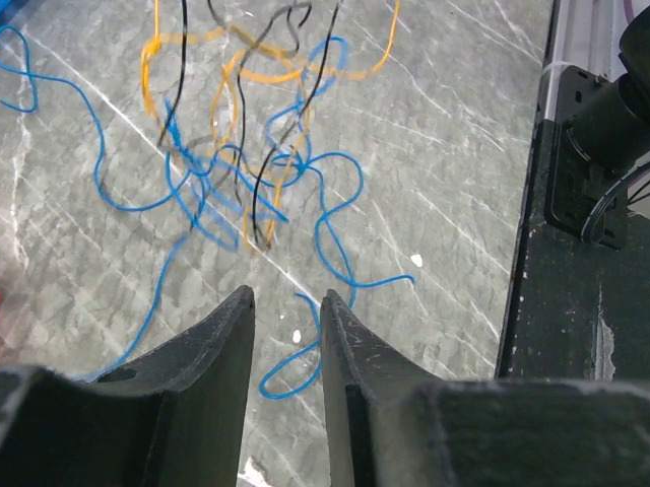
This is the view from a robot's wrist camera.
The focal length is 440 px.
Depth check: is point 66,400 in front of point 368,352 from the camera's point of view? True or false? True.
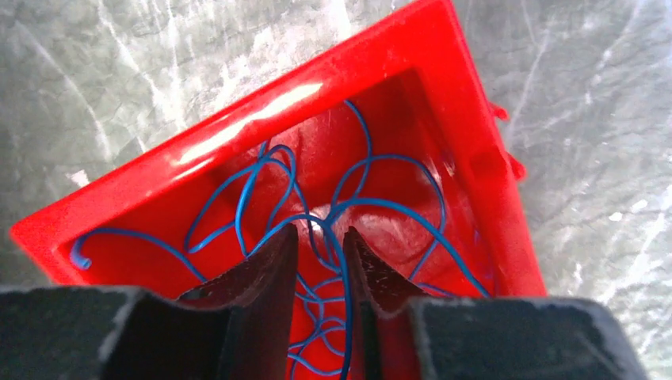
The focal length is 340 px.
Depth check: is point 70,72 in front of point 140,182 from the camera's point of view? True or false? False.
